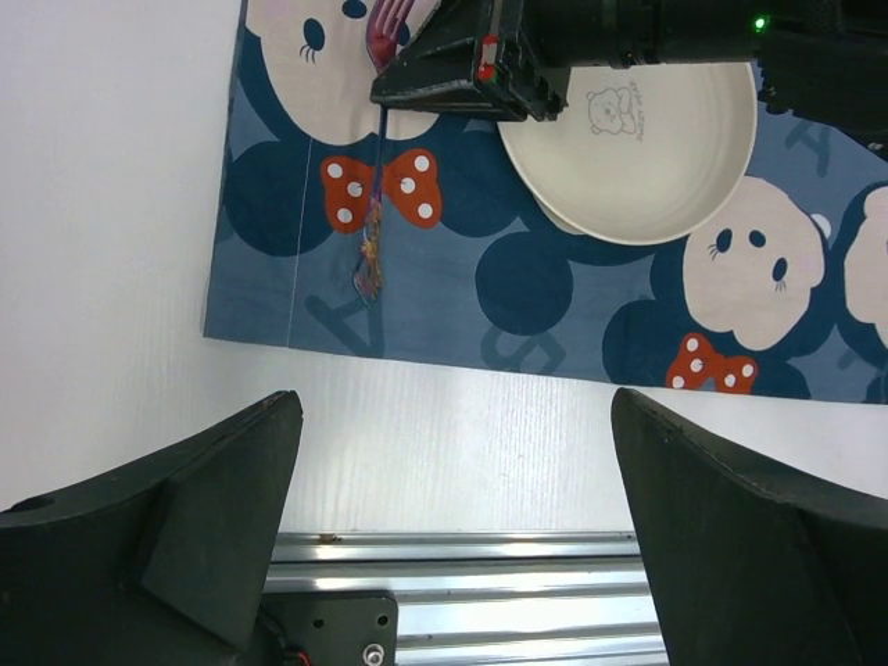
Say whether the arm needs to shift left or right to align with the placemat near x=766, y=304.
Right.
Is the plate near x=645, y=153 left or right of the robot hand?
Right.
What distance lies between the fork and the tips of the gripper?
Around 8.4 inches.
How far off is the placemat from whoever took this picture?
Around 16.7 inches.
